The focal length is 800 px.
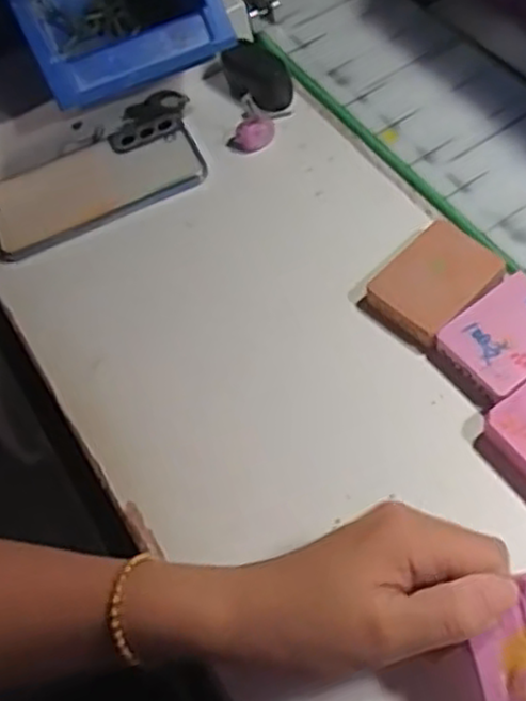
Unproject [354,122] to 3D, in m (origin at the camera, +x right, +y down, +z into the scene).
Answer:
(0.066, -0.164, 0.555)

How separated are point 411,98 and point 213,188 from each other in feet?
0.503

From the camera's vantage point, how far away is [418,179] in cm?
51.3

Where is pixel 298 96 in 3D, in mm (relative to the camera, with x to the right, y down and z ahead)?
(27, -188, 575)

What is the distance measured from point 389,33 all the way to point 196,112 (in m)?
0.160

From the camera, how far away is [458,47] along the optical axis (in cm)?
58.6

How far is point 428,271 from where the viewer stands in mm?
465

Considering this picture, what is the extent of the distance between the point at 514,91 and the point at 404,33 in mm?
99

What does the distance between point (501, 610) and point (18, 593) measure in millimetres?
207

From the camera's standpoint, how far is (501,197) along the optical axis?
19.24 inches

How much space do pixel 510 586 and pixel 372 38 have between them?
0.425m

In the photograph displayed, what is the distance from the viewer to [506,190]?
0.491m

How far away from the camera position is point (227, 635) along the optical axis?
1.091 feet

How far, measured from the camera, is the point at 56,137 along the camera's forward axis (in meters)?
0.578

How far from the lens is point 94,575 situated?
1.233 ft

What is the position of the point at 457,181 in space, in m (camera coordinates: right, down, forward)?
(0.127, -0.110, 0.500)

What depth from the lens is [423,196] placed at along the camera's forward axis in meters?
0.508
